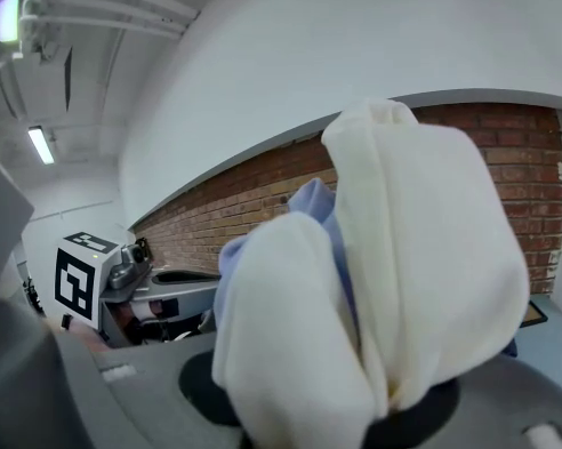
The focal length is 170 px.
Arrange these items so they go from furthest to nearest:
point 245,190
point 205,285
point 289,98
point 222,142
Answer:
point 245,190 → point 222,142 → point 289,98 → point 205,285

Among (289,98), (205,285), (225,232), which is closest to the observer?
(205,285)

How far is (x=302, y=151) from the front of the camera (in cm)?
69.4

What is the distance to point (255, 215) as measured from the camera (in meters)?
0.929

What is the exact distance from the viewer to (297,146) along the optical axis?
0.701 meters

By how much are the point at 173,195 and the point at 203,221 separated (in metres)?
0.358

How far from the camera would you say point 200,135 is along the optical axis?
0.880 metres

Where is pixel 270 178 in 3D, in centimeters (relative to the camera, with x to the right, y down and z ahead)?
(-5.4, -21.7, 82.2)

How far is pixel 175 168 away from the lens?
3.724 ft

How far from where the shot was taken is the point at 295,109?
52.9 cm

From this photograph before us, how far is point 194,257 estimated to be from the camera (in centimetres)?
151.8

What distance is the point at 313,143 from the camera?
65.6cm

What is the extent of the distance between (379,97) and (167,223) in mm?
2095

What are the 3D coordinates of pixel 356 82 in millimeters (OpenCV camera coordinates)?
(200, -419, 395)

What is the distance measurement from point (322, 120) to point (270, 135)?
0.201 metres

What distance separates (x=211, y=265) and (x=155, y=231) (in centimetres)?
143.9

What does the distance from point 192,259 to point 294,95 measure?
1.557 meters

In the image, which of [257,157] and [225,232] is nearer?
[257,157]

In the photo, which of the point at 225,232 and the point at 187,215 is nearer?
the point at 225,232

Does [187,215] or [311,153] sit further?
[187,215]

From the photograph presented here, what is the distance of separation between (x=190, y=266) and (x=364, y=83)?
187.8cm

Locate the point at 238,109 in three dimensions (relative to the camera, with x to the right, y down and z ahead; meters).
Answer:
(-0.198, -0.493, 0.683)

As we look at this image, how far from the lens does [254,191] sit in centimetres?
90.2
